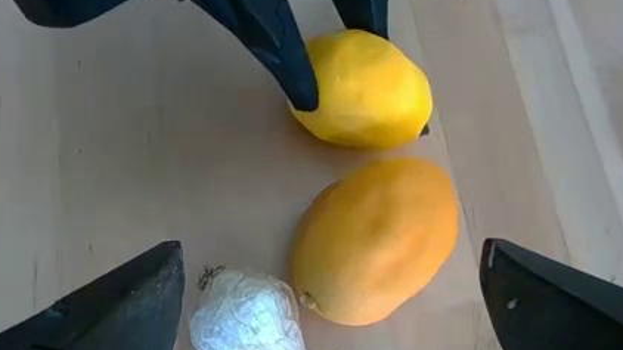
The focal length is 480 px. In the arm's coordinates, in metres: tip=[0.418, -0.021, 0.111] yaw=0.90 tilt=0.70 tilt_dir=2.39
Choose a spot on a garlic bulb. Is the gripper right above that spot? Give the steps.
Garlic bulb: at (253, 333)
Going straight down, the gripper lands at: (297, 300)
Gap right in the picture ~ -0.017 m
Gap up in the picture ~ -0.012 m
Picture right, in the arm's axes = (cos(yaw), sin(yaw)) = (cos(0.90), sin(0.90)) = (0.622, 0.783)
Picture up, in the arm's axes = (-sin(yaw), cos(yaw)) = (-0.783, 0.622)
Move = gap right * picture right + gap up * picture up = -0.017 * (0.622, 0.783) + (-0.012) * (-0.783, 0.622) = (-0.001, -0.021) m
Goal = tip + move = (0.418, -0.021) + (-0.001, -0.021) = (0.417, -0.042) m
Distance to move = sqrt((-0.001)**2 + (-0.021)**2) = 0.021 m
Lined up (within 0.02 m)? 0.021 >= 0.02, so no
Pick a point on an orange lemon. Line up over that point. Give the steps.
Orange lemon: at (375, 239)
Going straight down, the gripper lands at: (297, 300)
Gap right in the picture ~ 0.026 m
Gap up in the picture ~ 0.018 m
Picture right, in the arm's axes = (cos(yaw), sin(yaw)) = (cos(0.90), sin(0.90)) = (0.622, 0.783)
Picture up, in the arm's axes = (-sin(yaw), cos(yaw)) = (-0.783, 0.622)
Move = gap right * picture right + gap up * picture up = 0.026 * (0.622, 0.783) + 0.018 * (-0.783, 0.622) = (0.002, 0.032) m
Goal = tip + move = (0.418, -0.021) + (0.002, 0.032) = (0.420, 0.011) m
Distance to move = sqrt(0.002**2 + 0.032**2) = 0.032 m
Lined up before moving (within 0.02 m)? 0.032 >= 0.02, so no
